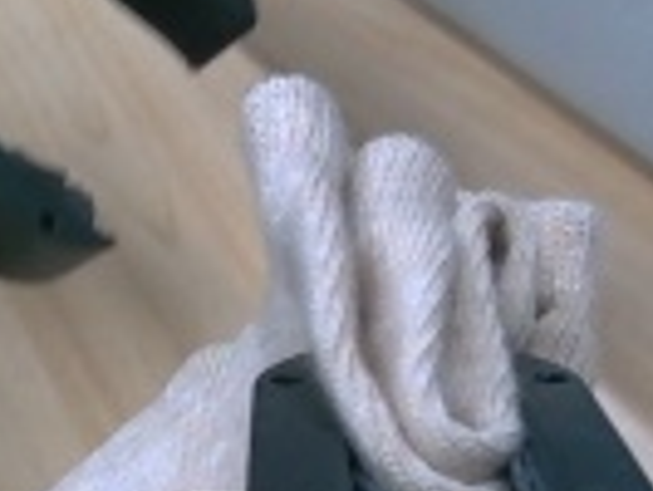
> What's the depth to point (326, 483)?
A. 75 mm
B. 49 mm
A. 75 mm
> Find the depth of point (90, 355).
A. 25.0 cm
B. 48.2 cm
A. 25.0 cm
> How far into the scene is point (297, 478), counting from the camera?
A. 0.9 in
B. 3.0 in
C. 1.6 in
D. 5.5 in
B. 3.0 in
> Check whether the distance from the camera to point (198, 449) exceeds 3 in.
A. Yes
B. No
A. Yes
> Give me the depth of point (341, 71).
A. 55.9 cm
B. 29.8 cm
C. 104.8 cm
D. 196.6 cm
B. 29.8 cm
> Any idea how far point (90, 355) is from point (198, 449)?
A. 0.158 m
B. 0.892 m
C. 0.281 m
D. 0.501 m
A. 0.158 m
